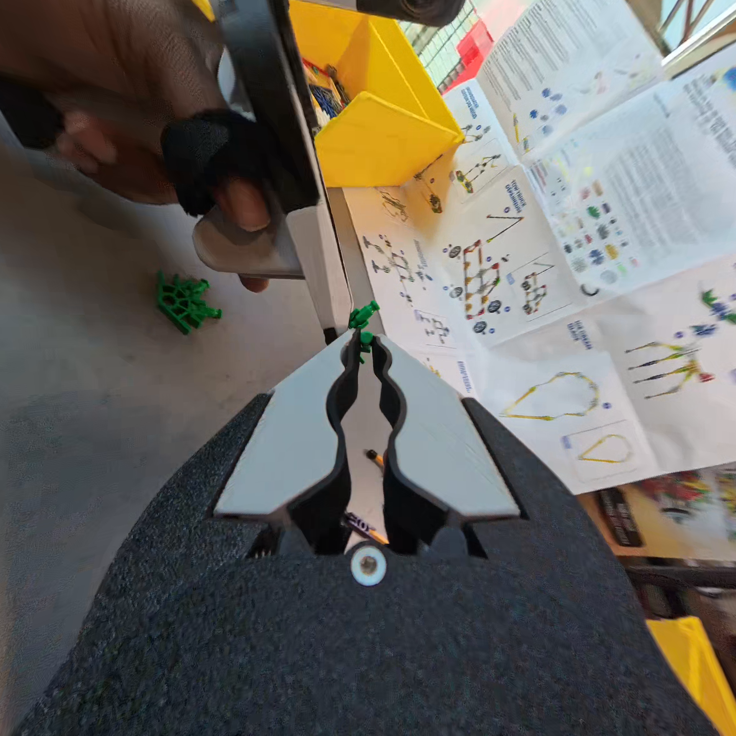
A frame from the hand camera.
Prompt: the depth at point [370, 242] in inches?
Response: 13.6 inches

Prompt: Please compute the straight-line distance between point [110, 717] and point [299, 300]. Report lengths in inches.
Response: 8.8 inches

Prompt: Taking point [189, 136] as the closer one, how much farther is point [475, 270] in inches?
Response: 11.9 inches

